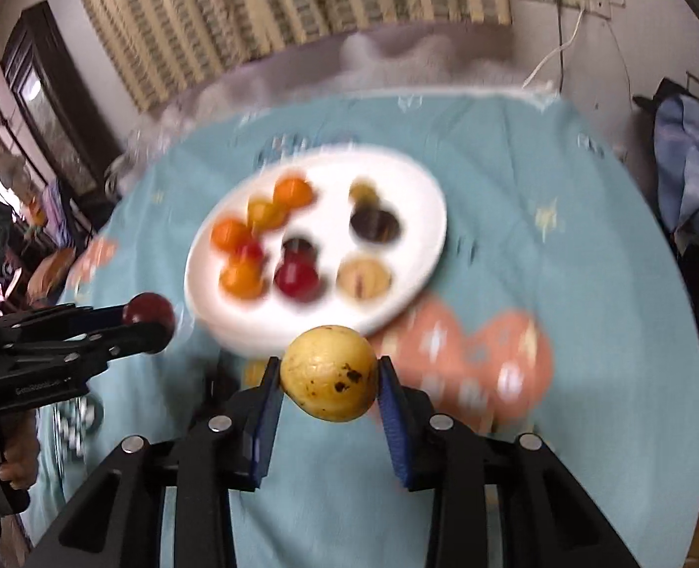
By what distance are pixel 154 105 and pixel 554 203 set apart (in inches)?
58.00

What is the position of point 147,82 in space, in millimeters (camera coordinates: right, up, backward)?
(-828, 856, -854)

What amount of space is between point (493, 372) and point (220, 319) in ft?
0.725

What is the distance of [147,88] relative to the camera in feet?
2.887

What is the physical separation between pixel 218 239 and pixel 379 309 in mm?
179

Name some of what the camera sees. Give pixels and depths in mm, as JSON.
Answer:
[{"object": "yellow spotted fruit", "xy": [329, 379], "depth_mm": 105}, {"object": "teal patterned tablecloth", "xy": [559, 272], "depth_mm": 203}, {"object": "plate", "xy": [415, 198], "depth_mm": 277}]

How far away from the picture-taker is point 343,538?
0.142 m

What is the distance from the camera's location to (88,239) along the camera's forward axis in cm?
158.4

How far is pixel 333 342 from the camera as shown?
11.2 centimetres

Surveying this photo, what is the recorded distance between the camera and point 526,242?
0.751 feet

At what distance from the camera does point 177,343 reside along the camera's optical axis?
10.51 inches

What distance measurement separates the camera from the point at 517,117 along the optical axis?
0.343 meters

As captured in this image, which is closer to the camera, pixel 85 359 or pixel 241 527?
pixel 85 359

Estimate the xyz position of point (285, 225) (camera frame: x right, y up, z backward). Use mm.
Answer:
(-69, 63, -321)

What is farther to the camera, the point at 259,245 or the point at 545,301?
the point at 259,245

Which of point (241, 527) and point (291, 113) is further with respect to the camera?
point (291, 113)

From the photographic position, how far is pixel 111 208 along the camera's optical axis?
4.239 feet

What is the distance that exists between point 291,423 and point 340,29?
3.365 feet
